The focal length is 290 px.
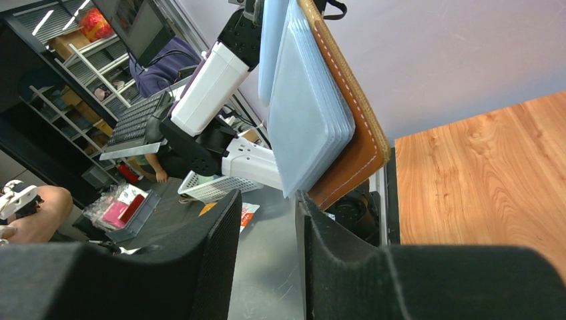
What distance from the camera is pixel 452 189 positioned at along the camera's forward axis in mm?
531

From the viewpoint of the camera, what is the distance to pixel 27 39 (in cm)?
357.7

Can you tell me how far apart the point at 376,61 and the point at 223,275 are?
2.130 feet

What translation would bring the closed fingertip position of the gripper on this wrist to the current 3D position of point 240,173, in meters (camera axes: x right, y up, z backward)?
(-0.063, -0.007, -0.353)

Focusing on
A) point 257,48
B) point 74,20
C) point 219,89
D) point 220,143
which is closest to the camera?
point 257,48

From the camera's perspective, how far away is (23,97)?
3792 mm

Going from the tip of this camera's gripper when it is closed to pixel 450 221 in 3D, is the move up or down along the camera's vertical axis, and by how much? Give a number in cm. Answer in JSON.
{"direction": "down", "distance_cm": 8.8}

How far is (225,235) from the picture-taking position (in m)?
0.109

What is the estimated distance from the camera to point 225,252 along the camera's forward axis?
4.32 inches

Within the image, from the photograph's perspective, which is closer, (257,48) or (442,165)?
(257,48)

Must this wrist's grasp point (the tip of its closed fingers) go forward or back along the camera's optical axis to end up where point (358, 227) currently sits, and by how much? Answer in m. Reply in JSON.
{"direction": "forward", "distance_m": 0.356}

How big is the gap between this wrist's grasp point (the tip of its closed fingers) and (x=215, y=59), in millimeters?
273

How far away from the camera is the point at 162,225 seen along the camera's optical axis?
302.1cm

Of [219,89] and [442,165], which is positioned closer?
[219,89]

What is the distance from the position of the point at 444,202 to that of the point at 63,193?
3.468 ft

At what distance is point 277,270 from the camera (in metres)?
0.613

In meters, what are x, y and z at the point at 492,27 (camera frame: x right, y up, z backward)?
(0.413, 0.255, -0.553)

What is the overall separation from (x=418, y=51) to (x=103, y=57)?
438.8 cm

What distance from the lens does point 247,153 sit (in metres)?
0.497

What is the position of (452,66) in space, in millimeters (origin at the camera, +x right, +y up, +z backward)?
(371, 199, -615)

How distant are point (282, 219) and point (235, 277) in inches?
6.88

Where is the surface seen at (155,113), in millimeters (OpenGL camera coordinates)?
(-261, 95, -600)

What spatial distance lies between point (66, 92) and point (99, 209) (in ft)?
6.194

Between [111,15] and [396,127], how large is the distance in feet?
2.517

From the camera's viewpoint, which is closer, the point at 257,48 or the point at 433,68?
the point at 257,48

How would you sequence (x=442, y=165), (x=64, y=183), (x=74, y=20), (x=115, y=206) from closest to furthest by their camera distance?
(x=442, y=165) → (x=115, y=206) → (x=64, y=183) → (x=74, y=20)

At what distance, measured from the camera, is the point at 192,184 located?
102.4cm
